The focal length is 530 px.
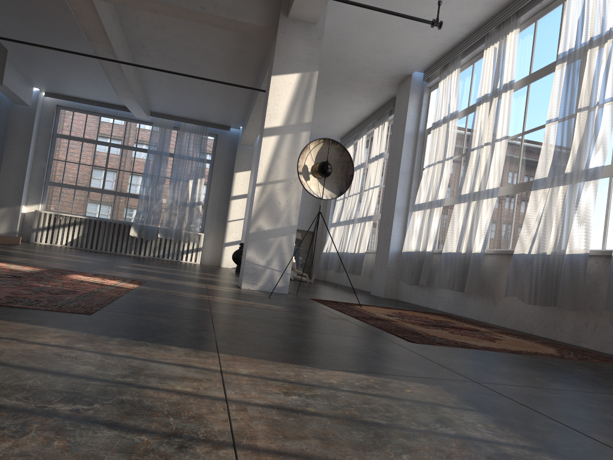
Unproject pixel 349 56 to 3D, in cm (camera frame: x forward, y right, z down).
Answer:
(896, 34, -312)

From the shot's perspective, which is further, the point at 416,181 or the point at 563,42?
the point at 416,181

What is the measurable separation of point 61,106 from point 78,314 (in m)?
13.6

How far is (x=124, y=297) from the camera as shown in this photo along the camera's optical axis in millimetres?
3795

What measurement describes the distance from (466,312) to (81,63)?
953cm

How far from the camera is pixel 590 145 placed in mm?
5032

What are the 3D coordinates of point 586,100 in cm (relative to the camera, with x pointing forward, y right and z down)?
(508, 247, -135)

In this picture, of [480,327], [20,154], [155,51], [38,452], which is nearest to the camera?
[38,452]

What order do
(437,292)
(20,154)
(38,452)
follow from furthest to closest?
(20,154)
(437,292)
(38,452)

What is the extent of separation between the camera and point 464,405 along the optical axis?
1.83 m

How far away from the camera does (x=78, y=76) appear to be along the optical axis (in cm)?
1221

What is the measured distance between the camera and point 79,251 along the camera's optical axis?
39.8ft

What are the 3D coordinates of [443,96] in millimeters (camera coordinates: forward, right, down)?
(8497, 1838, -2330)

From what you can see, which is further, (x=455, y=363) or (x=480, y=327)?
(x=480, y=327)

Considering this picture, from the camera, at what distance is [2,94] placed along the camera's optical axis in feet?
45.7

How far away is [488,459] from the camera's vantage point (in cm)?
129

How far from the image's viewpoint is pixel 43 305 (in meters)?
2.83

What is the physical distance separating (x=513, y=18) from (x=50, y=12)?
24.0 ft

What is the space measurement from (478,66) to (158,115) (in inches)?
384

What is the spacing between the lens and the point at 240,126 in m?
14.9

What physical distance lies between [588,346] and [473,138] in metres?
3.47

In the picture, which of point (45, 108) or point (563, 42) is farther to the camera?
point (45, 108)

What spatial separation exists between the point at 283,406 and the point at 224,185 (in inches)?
560
